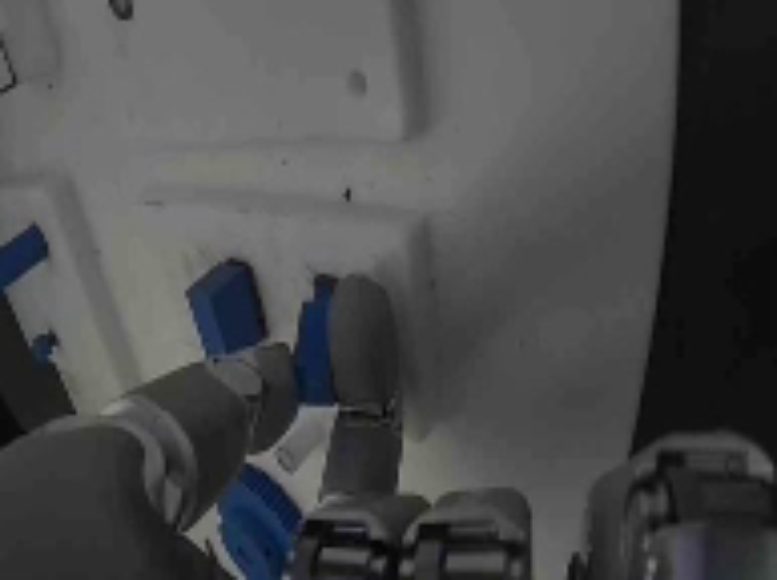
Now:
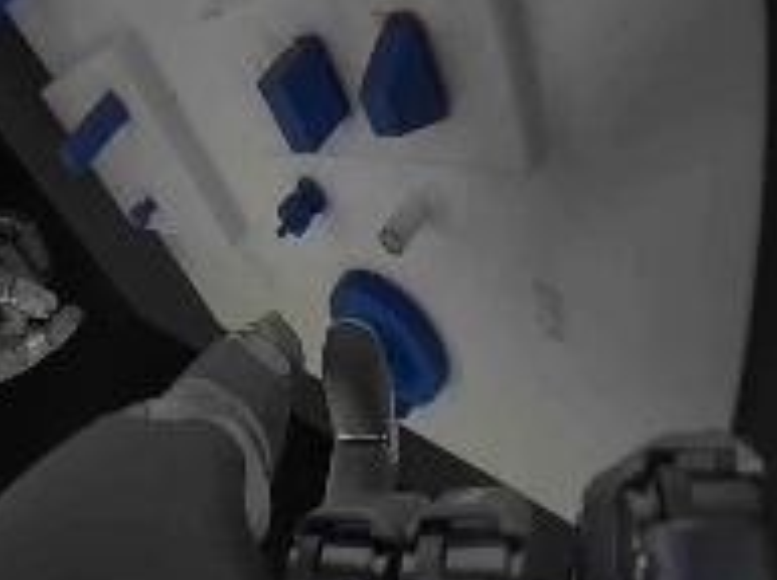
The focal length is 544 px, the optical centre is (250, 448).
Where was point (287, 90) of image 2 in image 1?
[213, 304]
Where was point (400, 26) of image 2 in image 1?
[327, 286]
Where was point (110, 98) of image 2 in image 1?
[35, 232]
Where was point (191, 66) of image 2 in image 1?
[118, 235]
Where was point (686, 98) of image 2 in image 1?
[565, 410]
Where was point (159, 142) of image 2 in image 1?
[74, 289]
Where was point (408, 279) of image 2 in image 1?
[295, 491]
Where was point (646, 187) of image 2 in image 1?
[519, 469]
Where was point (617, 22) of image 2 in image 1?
[518, 337]
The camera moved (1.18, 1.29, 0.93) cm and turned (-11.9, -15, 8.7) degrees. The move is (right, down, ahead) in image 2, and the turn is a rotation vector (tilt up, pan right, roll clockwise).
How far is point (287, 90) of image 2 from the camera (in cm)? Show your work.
Match in image 1: (213, 304)
Lens distortion: too large to triangulate
Depth by eye ≈ 13.6 cm
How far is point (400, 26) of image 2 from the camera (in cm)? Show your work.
Match in image 1: (327, 286)
Lens distortion: too large to triangulate
Depth by eye ≈ 10.7 cm
